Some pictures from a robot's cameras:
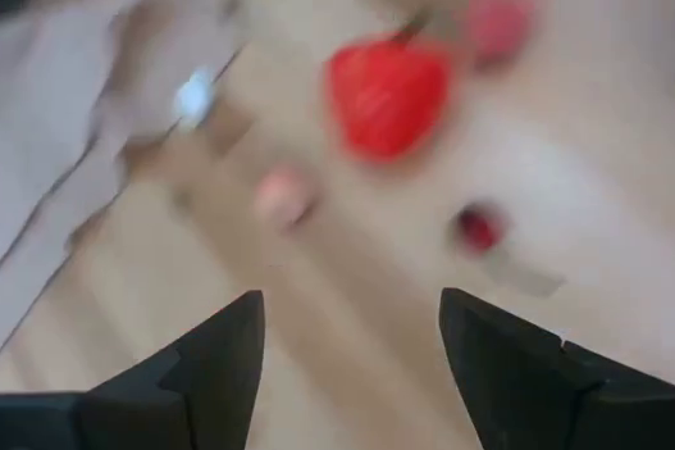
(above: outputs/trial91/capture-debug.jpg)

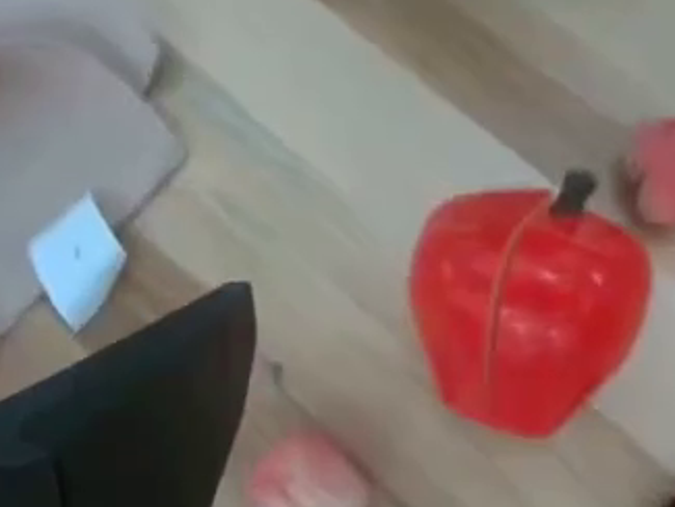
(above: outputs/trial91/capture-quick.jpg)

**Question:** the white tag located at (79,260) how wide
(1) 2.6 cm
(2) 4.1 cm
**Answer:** 1

